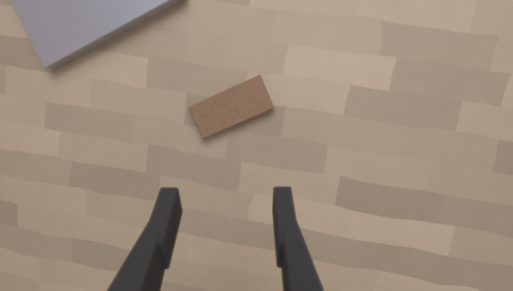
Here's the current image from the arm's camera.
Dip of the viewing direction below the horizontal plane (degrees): 80
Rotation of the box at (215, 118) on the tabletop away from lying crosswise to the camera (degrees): 23
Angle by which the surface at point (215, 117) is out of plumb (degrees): 90
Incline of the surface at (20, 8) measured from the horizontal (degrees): 0
